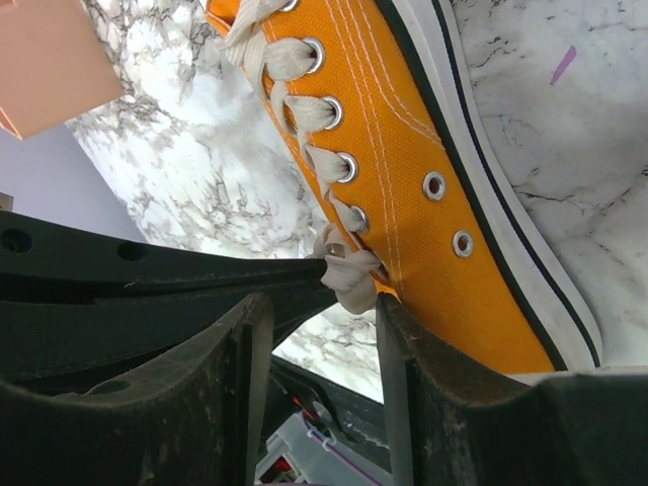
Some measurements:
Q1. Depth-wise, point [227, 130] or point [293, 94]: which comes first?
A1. point [293, 94]

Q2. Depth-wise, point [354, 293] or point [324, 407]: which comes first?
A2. point [354, 293]

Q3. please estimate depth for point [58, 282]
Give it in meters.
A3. 0.136 m

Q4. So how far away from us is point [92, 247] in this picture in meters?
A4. 0.146 m

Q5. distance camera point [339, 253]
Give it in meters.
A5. 0.156 m

